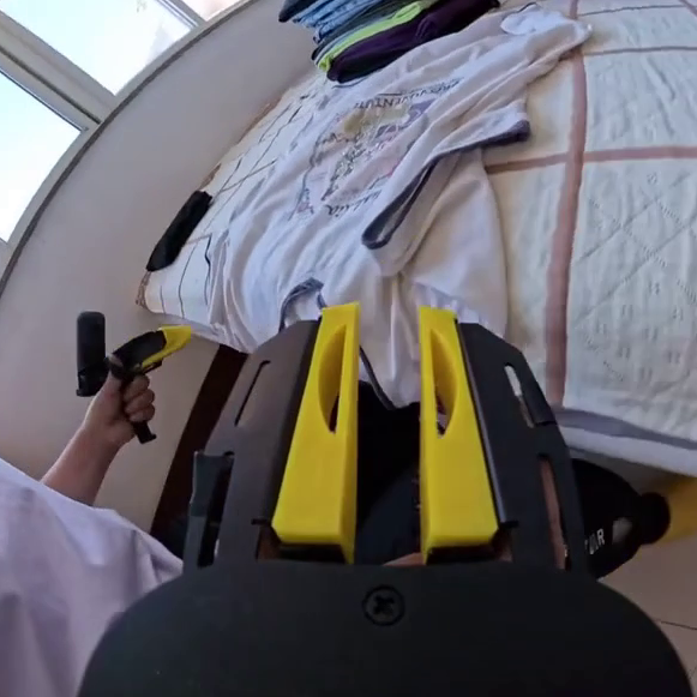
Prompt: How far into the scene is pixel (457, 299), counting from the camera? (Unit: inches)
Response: 7.8 inches

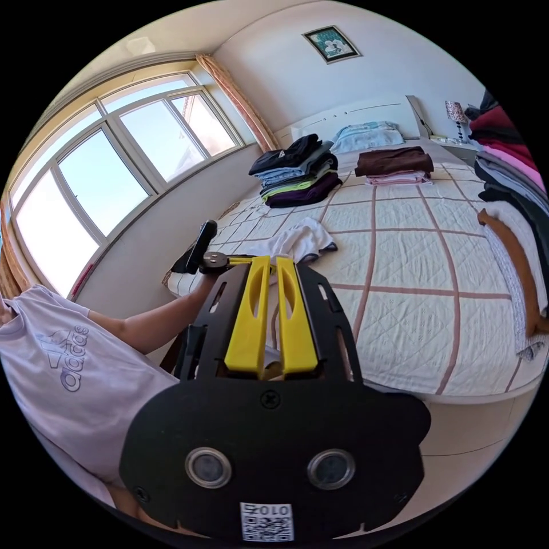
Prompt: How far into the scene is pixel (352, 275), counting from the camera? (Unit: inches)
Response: 12.5 inches

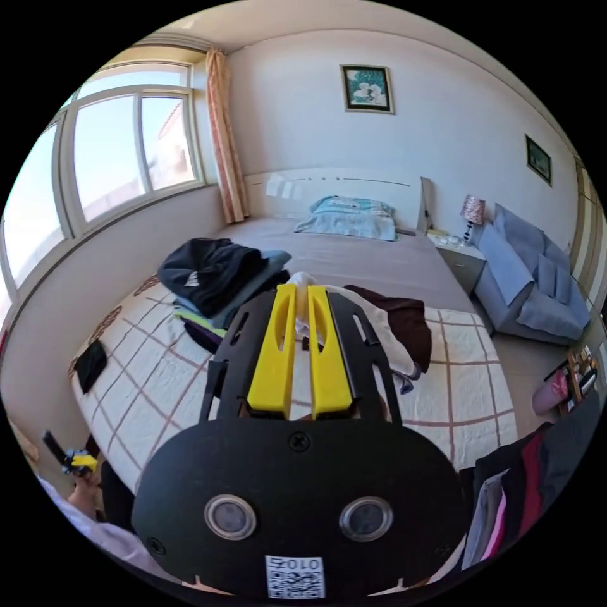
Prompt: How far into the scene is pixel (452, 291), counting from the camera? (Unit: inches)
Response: 26.2 inches

